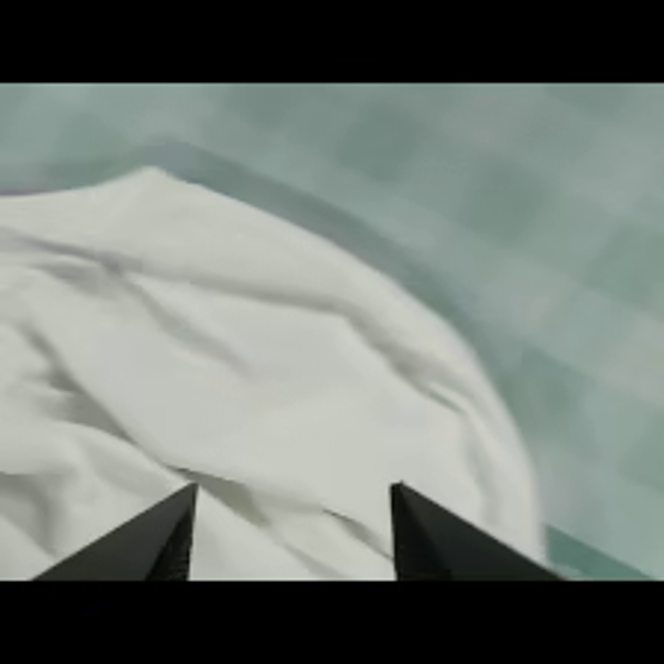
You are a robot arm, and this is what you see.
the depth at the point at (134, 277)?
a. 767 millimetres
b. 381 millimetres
b
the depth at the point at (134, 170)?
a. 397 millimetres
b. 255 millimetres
a
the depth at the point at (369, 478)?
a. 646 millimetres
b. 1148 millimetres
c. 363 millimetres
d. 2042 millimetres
c
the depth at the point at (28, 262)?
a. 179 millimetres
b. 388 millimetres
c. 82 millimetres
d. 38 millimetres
b
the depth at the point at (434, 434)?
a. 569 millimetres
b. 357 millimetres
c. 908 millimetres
b
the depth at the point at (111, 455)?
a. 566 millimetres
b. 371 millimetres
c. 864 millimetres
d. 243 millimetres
b
